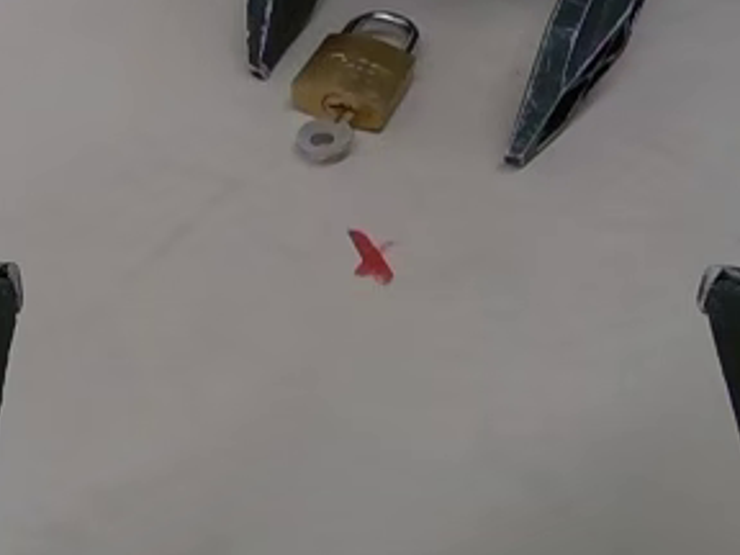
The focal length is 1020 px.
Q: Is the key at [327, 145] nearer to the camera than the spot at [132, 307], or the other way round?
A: the spot at [132, 307]
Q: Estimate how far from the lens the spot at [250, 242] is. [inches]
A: 8.6 in
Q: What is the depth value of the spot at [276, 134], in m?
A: 0.241 m
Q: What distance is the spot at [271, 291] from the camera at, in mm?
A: 208 mm
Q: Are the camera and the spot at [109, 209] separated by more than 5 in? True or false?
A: true
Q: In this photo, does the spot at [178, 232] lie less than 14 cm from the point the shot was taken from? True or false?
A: false
